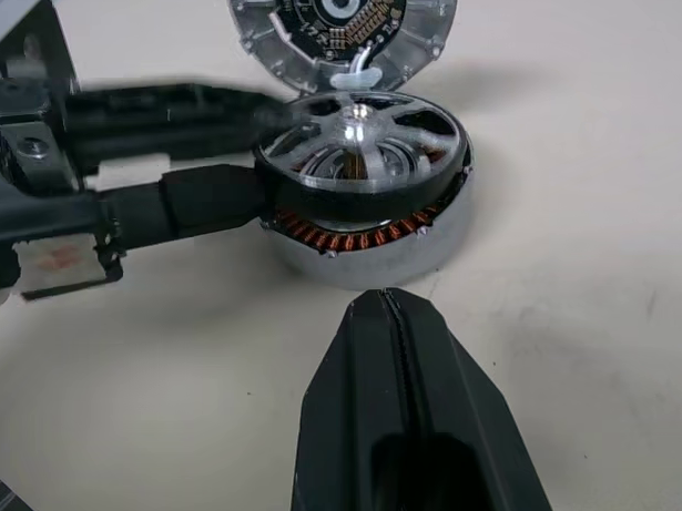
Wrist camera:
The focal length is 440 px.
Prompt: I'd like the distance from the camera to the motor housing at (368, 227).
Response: Looks like 16 cm.

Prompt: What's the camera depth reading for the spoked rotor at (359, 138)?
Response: 17 cm.

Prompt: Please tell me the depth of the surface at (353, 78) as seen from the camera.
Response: Approximately 20 cm.

